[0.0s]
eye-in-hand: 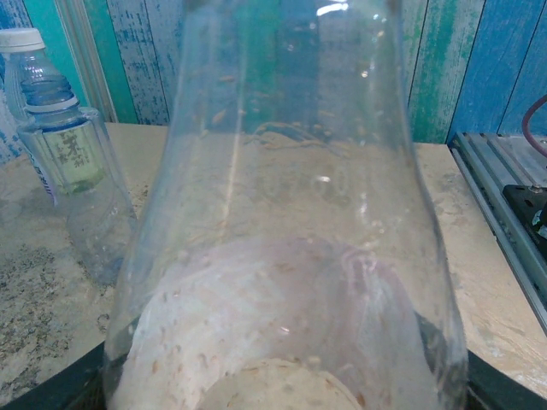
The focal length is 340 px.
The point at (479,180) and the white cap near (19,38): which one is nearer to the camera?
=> the white cap near (19,38)
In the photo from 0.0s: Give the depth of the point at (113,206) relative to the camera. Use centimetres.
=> ~27.4 centimeters
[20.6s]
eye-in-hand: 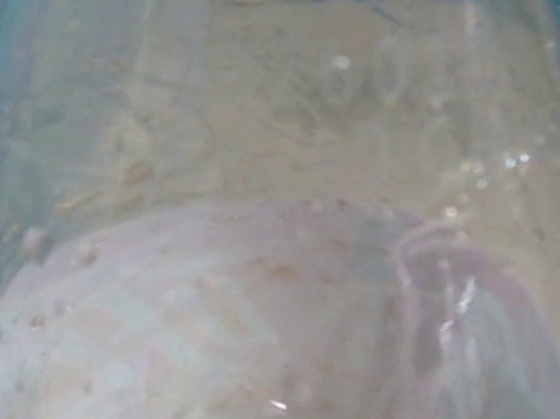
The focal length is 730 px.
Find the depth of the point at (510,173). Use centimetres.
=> ~38.3 centimeters
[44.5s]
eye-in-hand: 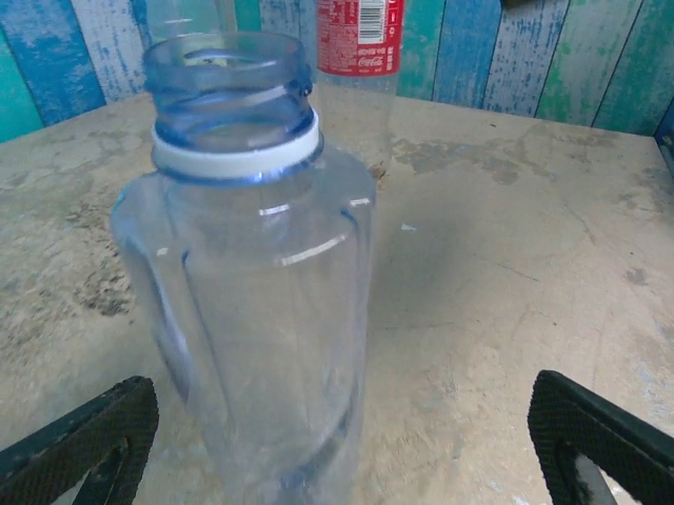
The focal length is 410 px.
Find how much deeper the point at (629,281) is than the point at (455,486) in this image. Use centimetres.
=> ~11.6 centimeters
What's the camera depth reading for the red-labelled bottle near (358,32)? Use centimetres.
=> ~30.3 centimeters
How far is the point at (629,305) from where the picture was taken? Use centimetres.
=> ~28.3 centimeters
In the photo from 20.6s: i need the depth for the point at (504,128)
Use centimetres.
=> ~41.4 centimeters
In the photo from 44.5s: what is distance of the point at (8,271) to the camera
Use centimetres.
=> ~29.4 centimeters
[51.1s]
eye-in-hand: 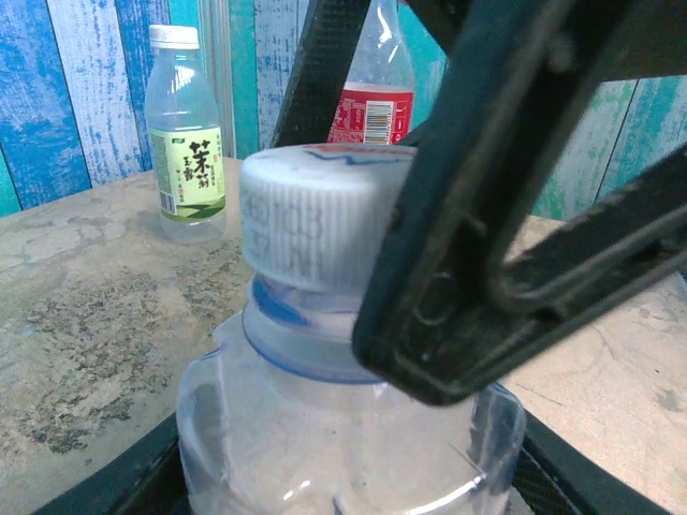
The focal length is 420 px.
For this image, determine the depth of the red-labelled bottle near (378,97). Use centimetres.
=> ~29.0 centimeters
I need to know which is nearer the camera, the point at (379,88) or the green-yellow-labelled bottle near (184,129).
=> the point at (379,88)
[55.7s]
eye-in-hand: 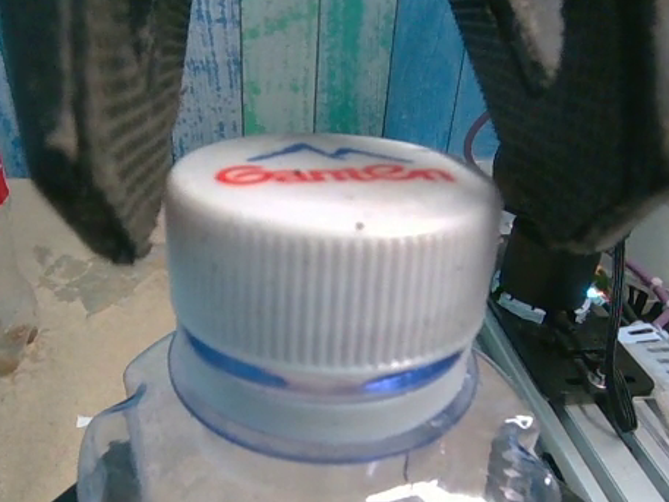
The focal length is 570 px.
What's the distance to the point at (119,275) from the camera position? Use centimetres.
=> ~43.8 centimeters
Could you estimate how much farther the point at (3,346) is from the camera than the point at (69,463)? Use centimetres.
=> ~7.0 centimeters
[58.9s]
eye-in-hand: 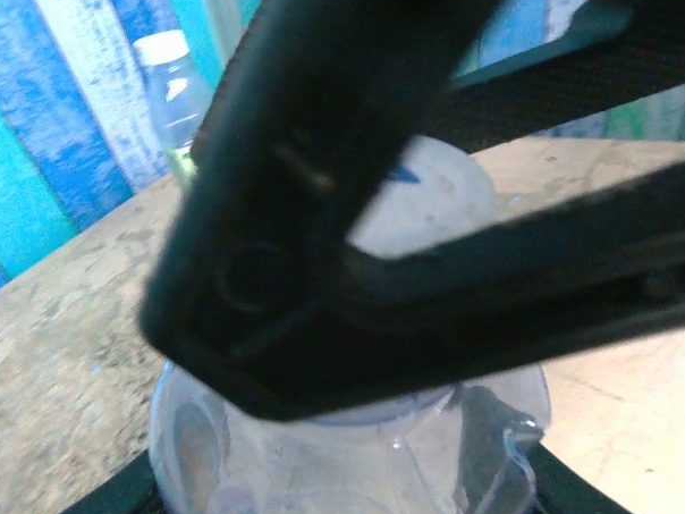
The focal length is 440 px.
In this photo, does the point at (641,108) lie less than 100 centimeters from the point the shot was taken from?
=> yes
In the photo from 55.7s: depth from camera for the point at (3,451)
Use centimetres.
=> ~28.7 centimeters
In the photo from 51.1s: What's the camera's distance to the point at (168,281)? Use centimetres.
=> ~37.3 centimeters
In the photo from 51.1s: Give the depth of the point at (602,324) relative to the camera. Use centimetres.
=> ~35.9 centimeters
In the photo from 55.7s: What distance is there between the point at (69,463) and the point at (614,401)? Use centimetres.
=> ~31.0 centimeters
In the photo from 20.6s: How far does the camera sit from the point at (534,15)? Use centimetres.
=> ~53.2 centimeters
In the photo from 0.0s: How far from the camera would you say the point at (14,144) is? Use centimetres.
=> ~56.6 centimeters
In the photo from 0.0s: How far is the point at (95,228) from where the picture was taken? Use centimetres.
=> ~27.3 centimeters
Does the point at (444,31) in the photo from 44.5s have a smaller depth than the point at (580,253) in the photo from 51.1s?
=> no
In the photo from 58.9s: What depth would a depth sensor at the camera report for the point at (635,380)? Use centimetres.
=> ~27.2 centimeters
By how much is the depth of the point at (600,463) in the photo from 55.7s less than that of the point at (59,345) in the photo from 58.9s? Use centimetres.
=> 7.0 centimeters
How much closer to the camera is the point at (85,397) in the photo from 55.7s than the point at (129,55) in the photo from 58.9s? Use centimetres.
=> 26.6 centimeters
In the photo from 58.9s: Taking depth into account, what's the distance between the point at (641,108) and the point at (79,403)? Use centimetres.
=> ~66.7 centimeters
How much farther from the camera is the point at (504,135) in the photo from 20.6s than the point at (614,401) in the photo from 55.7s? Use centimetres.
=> 6.6 centimeters
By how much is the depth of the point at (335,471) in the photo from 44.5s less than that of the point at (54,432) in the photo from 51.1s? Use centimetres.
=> 3.8 centimeters
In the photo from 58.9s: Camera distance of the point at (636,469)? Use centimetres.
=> ~23.2 centimeters
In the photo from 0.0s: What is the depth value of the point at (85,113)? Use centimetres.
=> ~24.3 centimeters
